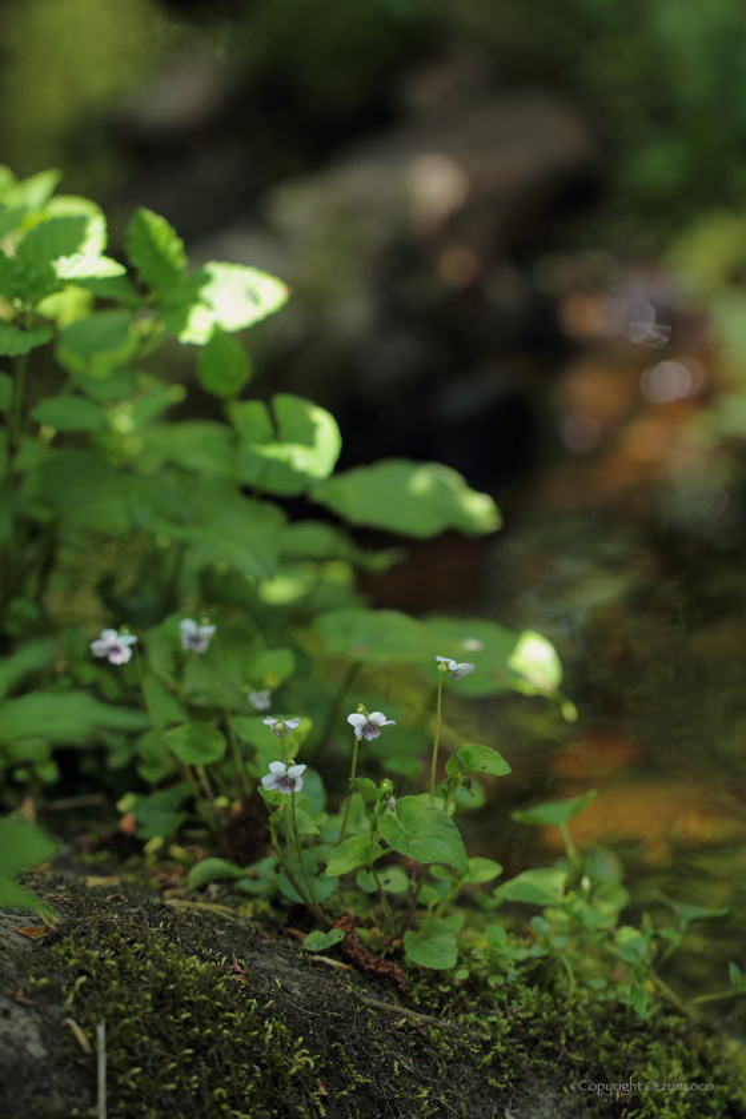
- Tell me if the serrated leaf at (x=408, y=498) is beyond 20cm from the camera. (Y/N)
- Y
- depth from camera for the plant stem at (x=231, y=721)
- around 33.5cm
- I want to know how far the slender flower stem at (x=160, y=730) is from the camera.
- around 34.6cm
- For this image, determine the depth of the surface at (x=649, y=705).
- around 57.6cm
